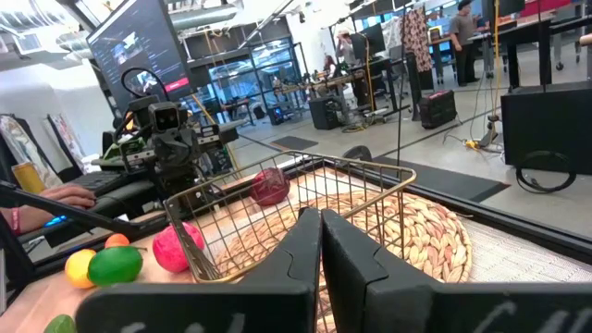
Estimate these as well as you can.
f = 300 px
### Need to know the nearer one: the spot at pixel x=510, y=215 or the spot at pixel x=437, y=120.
The spot at pixel x=510, y=215.

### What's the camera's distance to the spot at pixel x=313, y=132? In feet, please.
About 17.0 feet.

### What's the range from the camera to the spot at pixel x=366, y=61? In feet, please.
About 14.7 feet.

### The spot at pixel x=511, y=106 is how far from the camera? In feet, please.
About 6.8 feet.

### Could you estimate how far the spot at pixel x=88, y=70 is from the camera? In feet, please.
About 17.6 feet.

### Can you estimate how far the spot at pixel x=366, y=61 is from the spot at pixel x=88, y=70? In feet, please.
About 16.1 feet.

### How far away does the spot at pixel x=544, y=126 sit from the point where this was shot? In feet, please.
About 6.5 feet.

